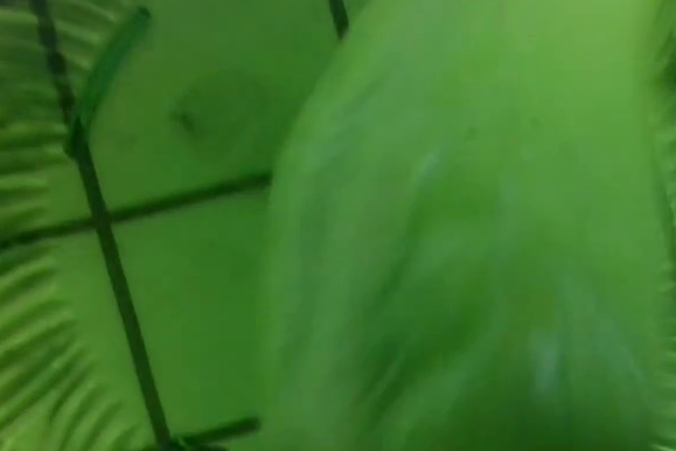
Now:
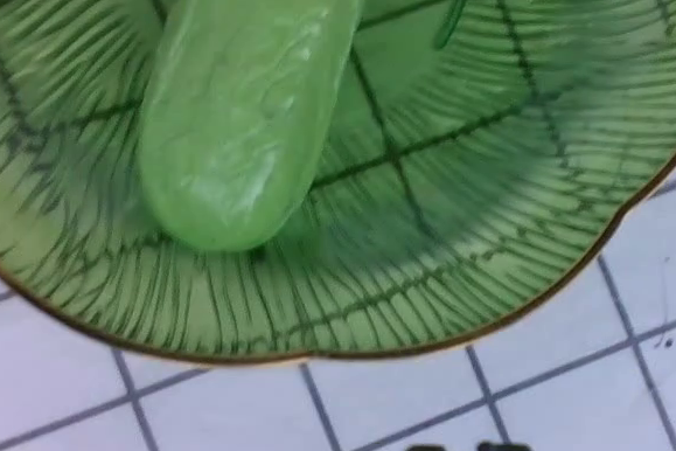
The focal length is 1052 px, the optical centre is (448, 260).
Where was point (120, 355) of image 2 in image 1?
out of view
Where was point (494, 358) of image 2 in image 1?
out of view
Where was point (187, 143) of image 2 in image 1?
out of view
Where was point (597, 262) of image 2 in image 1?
out of view
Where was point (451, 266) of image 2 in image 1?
out of view
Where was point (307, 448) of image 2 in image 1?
out of view
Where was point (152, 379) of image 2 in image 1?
out of view
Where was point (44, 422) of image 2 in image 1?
out of view
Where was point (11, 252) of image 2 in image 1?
out of view
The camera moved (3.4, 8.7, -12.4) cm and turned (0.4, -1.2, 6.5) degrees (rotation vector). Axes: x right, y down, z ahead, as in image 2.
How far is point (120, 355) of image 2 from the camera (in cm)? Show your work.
In image 1: out of view, so can't triangulate
Estimated depth ≈ 30.1 cm
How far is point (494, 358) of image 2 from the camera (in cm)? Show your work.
In image 1: out of view, so can't triangulate
Estimated depth ≈ 31.7 cm
